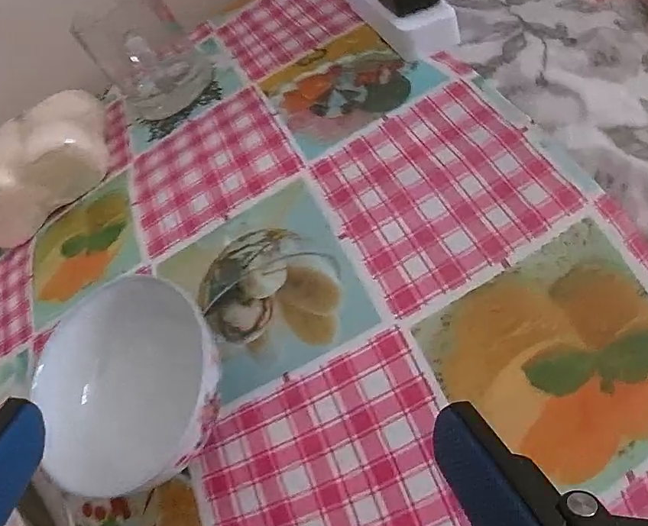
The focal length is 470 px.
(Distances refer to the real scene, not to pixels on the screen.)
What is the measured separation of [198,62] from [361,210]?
226 millimetres

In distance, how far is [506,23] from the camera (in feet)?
1.007

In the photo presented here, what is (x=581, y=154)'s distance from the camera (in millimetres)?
235

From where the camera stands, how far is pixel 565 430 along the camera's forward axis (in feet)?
0.573

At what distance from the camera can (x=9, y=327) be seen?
0.325 metres

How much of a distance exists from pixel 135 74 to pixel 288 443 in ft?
1.032

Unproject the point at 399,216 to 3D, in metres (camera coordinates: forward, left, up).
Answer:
(0.256, -0.042, 0.025)

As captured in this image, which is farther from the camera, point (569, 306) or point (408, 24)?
point (408, 24)

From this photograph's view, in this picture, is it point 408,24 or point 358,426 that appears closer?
point 358,426

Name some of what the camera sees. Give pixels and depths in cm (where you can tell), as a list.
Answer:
- round bowl [120,384]: 22.7 cm
- clear glass [135,48]

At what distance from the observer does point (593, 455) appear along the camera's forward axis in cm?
16.5

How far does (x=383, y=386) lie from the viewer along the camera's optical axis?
0.699 feet

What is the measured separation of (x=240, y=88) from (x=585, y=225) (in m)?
0.288

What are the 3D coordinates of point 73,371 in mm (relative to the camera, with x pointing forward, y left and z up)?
(227, 136, -61)

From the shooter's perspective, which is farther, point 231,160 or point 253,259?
point 231,160

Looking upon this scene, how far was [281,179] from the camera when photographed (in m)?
0.300

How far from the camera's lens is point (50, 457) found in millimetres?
189

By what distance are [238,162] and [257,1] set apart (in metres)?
0.235
